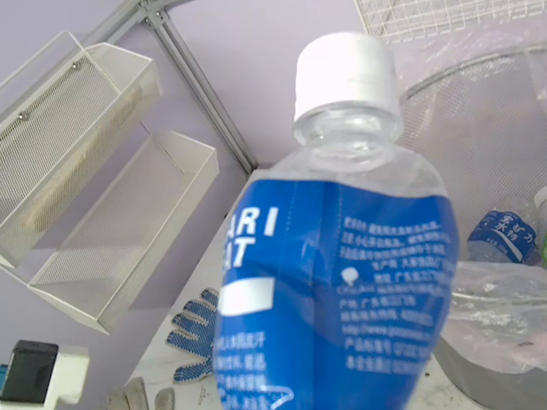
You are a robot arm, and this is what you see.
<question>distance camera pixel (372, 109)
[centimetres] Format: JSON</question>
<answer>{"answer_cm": 9}</answer>
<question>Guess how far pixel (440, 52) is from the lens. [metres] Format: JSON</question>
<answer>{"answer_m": 0.41}</answer>
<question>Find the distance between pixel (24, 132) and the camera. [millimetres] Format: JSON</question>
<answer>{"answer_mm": 641}</answer>
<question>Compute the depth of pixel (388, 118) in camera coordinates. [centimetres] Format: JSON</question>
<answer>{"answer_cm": 9}</answer>
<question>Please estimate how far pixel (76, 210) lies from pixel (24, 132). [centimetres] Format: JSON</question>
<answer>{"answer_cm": 13}</answer>
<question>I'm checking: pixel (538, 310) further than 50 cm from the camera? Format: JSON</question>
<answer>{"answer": false}</answer>
